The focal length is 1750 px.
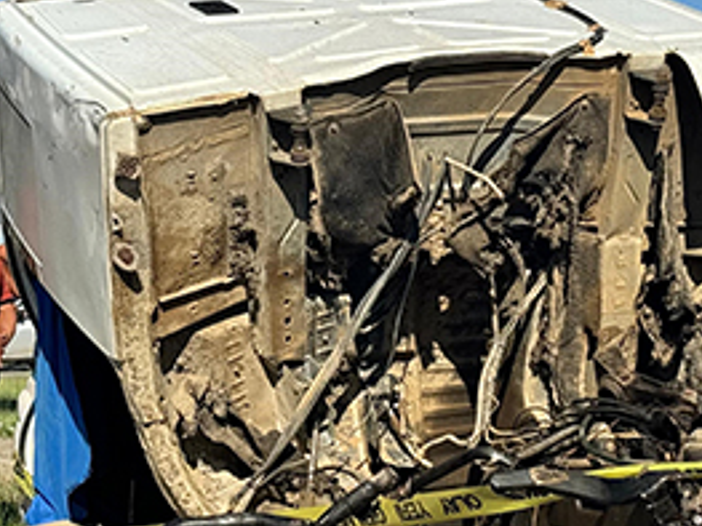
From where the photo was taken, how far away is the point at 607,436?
17.1 feet

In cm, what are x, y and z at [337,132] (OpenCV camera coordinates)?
(-4, -42, 562)

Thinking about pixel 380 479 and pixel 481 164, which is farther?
pixel 481 164

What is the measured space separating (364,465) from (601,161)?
131 centimetres

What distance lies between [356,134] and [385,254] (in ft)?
1.44

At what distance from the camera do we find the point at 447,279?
604 centimetres

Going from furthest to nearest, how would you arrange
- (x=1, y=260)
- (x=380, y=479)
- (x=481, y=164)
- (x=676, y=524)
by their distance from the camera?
(x=1, y=260) → (x=481, y=164) → (x=380, y=479) → (x=676, y=524)

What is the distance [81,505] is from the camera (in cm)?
671

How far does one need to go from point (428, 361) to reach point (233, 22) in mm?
1363

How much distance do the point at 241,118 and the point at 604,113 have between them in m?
1.28

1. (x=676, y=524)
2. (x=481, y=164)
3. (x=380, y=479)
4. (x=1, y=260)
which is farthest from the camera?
(x=1, y=260)

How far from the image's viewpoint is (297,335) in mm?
5730

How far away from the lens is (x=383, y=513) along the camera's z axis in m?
4.85

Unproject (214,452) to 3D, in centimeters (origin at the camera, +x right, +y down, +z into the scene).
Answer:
(-43, 60, 553)

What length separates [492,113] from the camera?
587 cm

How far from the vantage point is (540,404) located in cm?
598

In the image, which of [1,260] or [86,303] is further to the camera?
[1,260]

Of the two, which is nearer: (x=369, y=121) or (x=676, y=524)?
(x=676, y=524)

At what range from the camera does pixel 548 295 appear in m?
6.00

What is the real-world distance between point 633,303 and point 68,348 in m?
2.07

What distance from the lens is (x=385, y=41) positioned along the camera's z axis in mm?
5901

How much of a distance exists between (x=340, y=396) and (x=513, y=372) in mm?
658

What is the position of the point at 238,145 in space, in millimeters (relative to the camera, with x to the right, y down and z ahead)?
(-352, -368, 5515)
